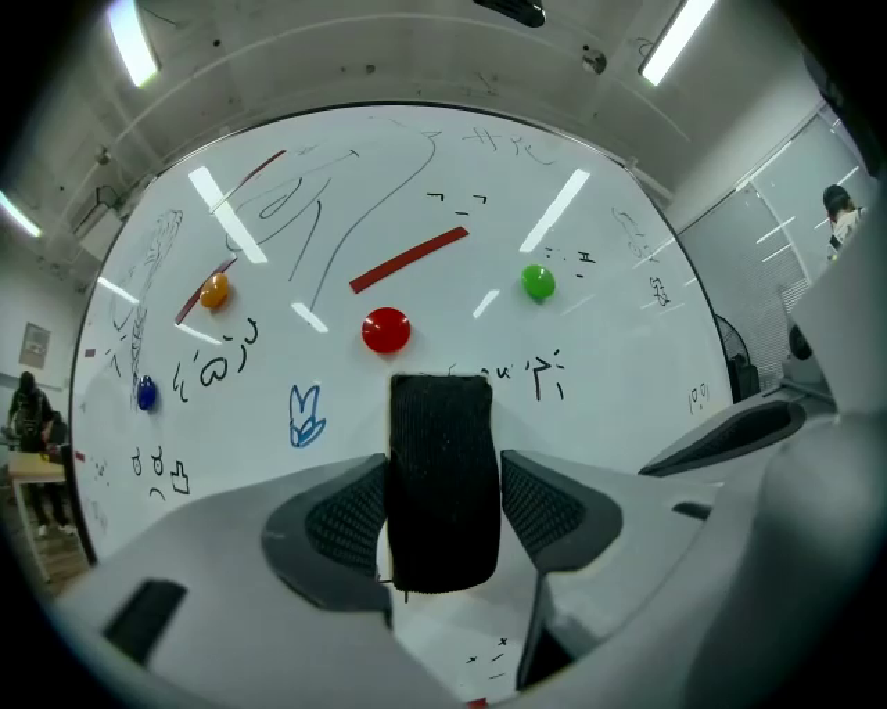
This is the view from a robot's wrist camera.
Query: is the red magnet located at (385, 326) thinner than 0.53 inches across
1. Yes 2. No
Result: 2
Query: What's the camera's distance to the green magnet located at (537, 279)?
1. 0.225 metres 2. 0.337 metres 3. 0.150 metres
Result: 3
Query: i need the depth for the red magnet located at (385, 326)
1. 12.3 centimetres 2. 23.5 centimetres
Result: 1
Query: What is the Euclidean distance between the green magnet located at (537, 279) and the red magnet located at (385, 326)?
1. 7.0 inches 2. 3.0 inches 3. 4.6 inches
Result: 3
